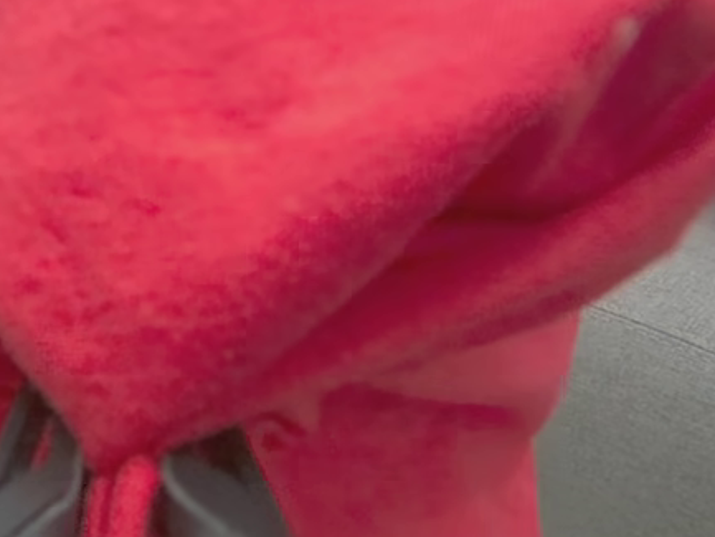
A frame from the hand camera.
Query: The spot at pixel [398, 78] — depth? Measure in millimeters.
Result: 83 millimeters.
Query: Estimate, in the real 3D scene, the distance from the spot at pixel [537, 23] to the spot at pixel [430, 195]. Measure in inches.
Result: 0.7 inches.
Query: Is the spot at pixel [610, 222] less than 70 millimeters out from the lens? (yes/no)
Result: No.
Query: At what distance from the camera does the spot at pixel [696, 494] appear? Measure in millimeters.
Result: 466 millimeters.
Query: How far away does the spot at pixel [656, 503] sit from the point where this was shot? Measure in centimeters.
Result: 48.2 centimeters.
